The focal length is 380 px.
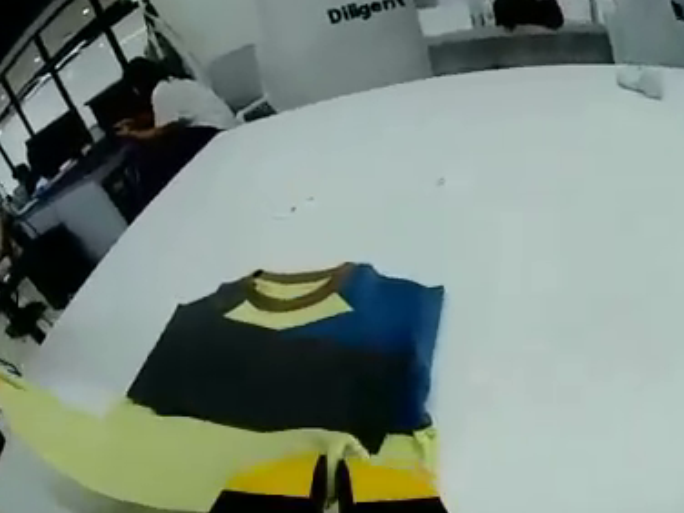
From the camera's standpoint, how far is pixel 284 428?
301mm

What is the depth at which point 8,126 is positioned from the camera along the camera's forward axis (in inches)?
131.24

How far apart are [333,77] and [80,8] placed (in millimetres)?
2740

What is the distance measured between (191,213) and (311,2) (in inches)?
86.27

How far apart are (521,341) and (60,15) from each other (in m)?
4.521

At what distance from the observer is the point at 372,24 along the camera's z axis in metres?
2.248

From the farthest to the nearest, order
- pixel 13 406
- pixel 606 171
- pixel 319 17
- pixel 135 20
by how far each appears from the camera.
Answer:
pixel 135 20
pixel 319 17
pixel 606 171
pixel 13 406

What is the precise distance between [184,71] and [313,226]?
222.2 cm

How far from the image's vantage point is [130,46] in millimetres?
2809

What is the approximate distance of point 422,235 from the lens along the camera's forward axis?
451 millimetres

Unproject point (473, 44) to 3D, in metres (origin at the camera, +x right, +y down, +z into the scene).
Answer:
(0.827, -1.319, 2.021)

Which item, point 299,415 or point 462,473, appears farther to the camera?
point 299,415

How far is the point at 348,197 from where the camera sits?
57.7 cm

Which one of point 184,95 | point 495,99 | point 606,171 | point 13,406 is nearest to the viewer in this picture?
point 13,406

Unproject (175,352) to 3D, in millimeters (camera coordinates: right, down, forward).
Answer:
(-196, 112, 413)

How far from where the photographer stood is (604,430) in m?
0.213

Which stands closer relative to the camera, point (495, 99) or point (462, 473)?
point (462, 473)

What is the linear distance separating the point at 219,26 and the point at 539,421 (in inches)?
103.83

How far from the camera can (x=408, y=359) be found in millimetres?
316

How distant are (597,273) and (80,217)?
2.527 meters

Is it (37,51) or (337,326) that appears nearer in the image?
(337,326)

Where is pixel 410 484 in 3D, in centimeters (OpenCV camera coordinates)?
(1.9, 5.9, 8.6)

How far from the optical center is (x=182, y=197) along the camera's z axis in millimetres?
831
